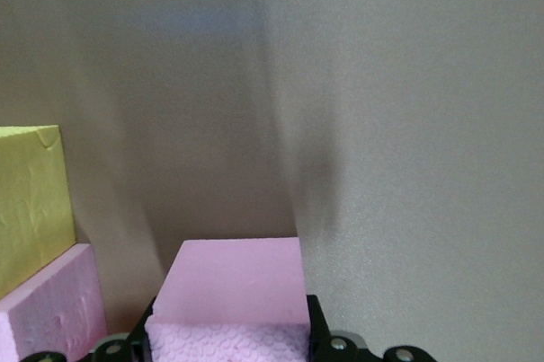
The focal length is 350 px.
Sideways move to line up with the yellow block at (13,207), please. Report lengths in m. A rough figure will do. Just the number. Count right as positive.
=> -0.09
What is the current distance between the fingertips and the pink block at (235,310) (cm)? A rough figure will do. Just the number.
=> 4
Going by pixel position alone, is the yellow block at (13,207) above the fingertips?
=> yes
